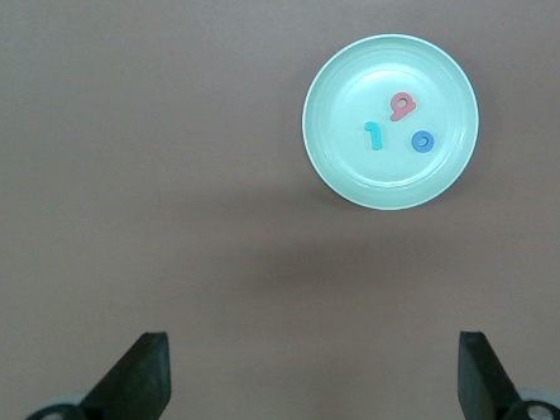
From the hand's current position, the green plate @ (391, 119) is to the right.
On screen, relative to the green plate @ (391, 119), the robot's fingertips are lower.
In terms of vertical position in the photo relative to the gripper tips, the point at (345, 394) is further down.
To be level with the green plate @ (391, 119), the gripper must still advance 41.0 cm.
